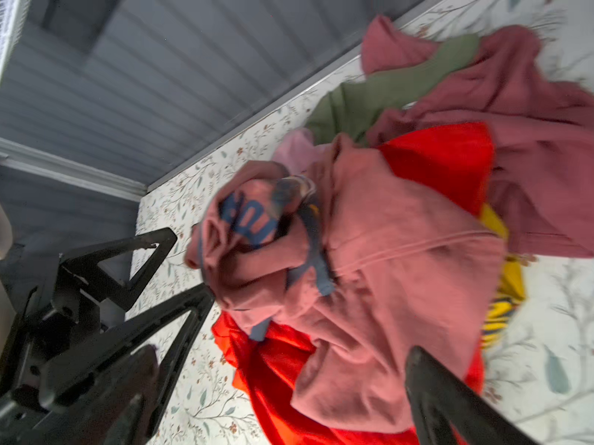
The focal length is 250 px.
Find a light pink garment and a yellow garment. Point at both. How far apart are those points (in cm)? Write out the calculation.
Light pink garment: at (414, 257), depth: about 19.1 cm
Yellow garment: at (508, 299), depth: about 17.3 cm
Offset in the image plane: about 6.1 cm
Depth offset = 19.1 - 17.3 = 1.8 cm
Straight-line distance = sqrt(offset in the image plane^2 + depth offset^2) = sqrt(6.1^2 + 1.8^2) = 6.4 cm
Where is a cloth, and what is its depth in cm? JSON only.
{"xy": [348, 110], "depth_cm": 37.4}
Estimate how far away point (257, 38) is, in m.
0.415
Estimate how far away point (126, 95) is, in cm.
51.0
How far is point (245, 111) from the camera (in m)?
0.573
